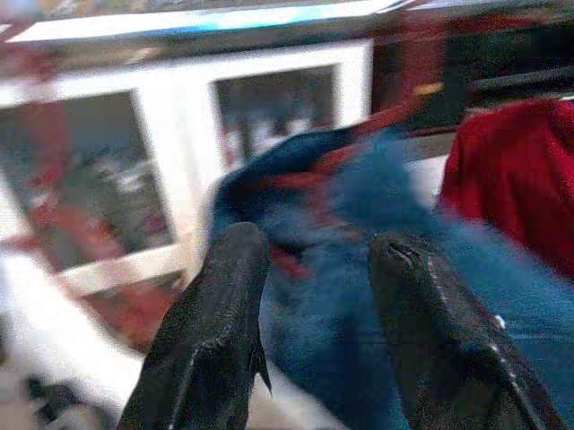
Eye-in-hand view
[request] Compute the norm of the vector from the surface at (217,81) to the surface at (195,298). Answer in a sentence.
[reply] The surface at (217,81) and the surface at (195,298) are 26.7in apart.
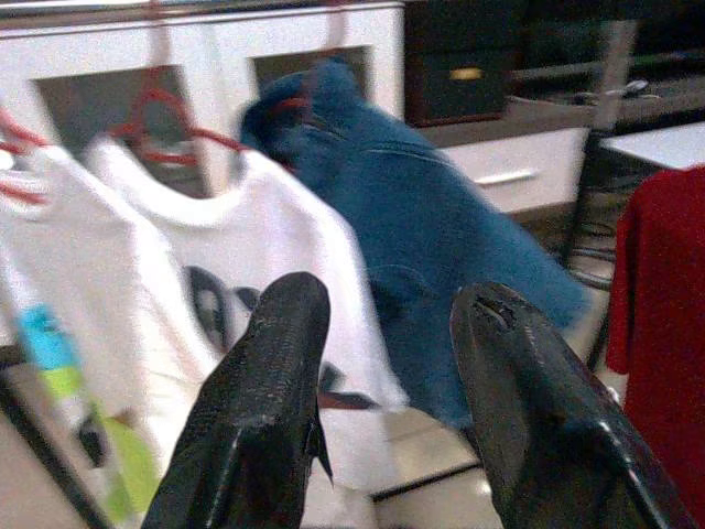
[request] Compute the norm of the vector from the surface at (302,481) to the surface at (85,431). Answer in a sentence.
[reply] The surface at (302,481) and the surface at (85,431) are 22.0in apart.
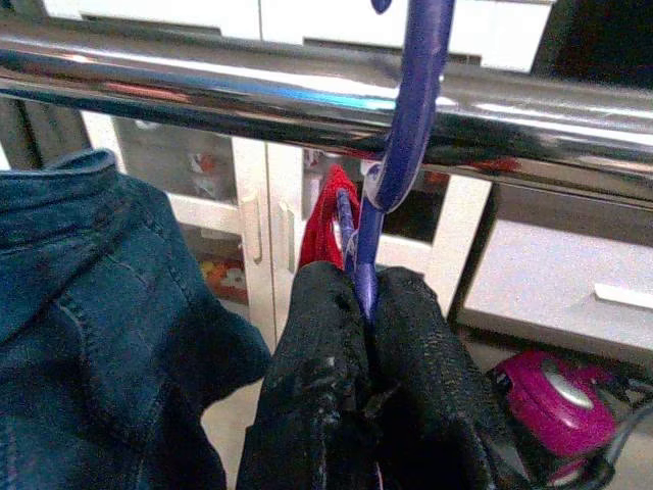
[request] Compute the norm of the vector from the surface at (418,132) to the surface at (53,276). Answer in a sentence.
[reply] The surface at (418,132) and the surface at (53,276) are 7.8in apart.
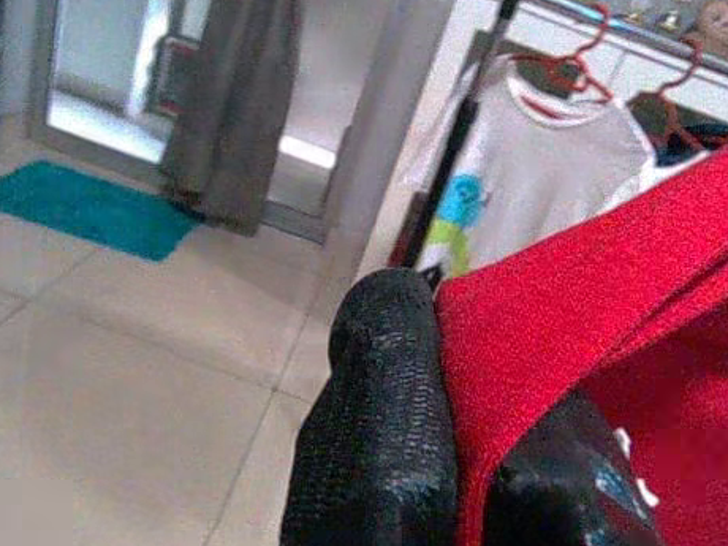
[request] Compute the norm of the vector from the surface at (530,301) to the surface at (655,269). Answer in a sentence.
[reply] The surface at (530,301) and the surface at (655,269) are 0.5in apart.
